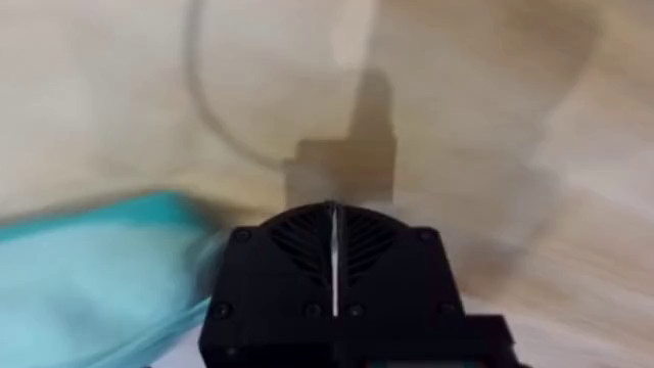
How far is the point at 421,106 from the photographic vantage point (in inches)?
6.93

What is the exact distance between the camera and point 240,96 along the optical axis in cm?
18.2

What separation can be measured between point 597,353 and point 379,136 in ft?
0.726

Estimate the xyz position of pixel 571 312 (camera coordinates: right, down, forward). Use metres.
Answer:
(0.152, 0.085, 0.236)

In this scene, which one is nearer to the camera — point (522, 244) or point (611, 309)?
point (522, 244)

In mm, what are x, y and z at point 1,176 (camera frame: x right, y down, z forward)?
(-193, -1, 219)

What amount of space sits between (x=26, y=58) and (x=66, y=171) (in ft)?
0.204

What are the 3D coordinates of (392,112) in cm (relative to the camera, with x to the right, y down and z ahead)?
(2.9, -3.1, 17.9)

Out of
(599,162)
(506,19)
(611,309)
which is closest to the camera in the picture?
(506,19)

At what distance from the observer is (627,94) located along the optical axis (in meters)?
0.165

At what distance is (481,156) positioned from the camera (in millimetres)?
186

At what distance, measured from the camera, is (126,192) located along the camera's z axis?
20.5 cm

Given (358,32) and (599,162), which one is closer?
(358,32)

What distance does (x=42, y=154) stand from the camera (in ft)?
0.685

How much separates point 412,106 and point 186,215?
0.138m

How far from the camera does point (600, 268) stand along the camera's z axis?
0.709 feet

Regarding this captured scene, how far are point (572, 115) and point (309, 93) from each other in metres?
0.122

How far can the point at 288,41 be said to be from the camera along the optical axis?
0.547 feet

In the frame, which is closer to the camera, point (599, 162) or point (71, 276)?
point (599, 162)

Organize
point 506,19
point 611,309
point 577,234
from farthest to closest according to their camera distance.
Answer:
point 611,309
point 577,234
point 506,19

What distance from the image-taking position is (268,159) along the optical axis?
0.649 ft

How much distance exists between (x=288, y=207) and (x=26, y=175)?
15.4cm

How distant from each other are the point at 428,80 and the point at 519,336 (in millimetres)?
191
